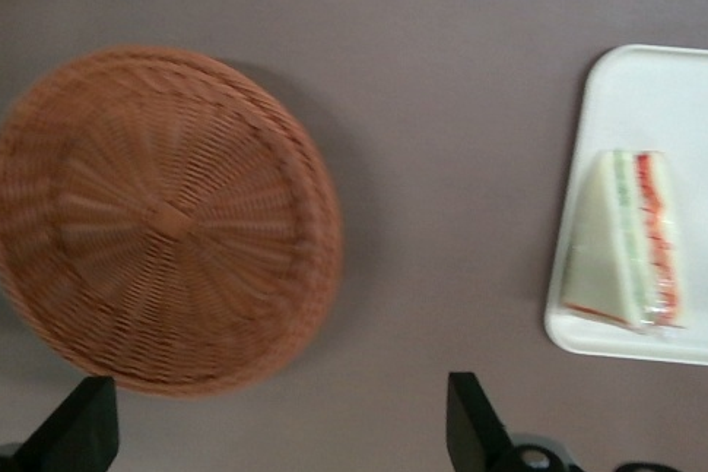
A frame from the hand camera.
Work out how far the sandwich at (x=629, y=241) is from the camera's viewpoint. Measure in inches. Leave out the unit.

16.4

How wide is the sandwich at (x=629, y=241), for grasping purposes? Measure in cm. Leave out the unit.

8.1

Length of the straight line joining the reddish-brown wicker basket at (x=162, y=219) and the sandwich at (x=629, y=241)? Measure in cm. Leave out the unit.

37.5

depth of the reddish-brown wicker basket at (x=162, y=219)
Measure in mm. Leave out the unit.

487

